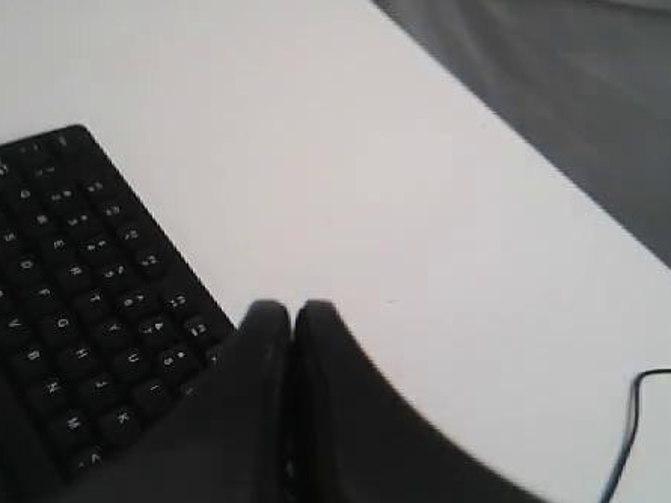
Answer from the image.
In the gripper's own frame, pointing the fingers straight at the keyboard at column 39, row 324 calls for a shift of 11.3 cm left and 10.9 cm down.
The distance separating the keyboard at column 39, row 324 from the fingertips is 25.9 cm.
